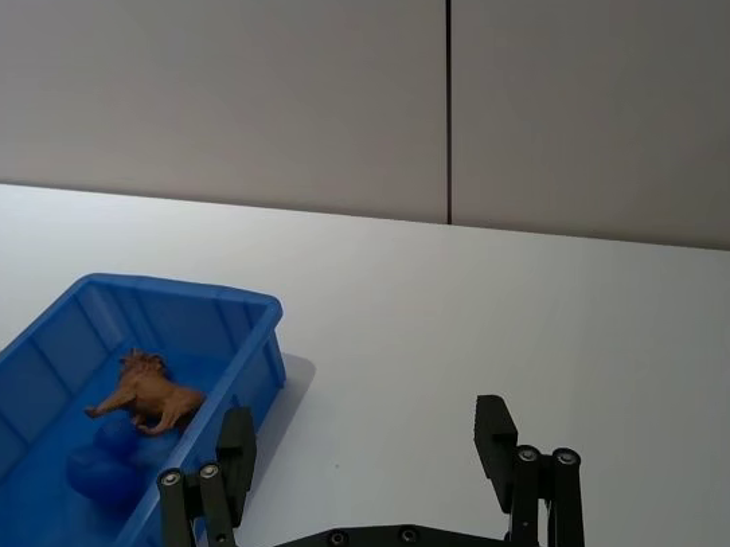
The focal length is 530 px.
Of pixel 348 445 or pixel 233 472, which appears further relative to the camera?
pixel 348 445

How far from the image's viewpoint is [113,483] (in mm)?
311

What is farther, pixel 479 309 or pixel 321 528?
pixel 479 309

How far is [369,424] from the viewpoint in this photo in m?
0.367

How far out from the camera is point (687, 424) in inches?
13.46

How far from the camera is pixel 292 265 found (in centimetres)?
52.3

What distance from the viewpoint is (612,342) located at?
40.3cm

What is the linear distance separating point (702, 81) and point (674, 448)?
0.273 meters

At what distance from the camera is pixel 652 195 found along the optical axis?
0.473m

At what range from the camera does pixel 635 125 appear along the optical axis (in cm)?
44.2

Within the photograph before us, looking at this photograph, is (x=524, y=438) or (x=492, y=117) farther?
(x=492, y=117)

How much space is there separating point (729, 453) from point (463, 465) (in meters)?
0.160

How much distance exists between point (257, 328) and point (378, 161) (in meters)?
0.261

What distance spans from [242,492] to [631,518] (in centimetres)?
25.0

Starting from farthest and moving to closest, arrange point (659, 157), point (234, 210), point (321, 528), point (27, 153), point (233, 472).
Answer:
1. point (27, 153)
2. point (234, 210)
3. point (659, 157)
4. point (321, 528)
5. point (233, 472)

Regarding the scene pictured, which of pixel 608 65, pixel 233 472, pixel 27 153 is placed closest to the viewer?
pixel 233 472

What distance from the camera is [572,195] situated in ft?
1.634

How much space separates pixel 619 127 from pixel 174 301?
1.270ft

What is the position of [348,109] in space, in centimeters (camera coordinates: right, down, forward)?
(-1.6, -16.0, 51.9)

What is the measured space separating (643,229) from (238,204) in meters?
0.435

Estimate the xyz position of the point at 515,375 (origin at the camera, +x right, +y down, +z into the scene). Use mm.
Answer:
(109, 75, 388)

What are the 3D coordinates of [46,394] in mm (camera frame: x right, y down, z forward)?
(-237, 90, 382)

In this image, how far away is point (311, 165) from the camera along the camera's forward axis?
1.888 feet
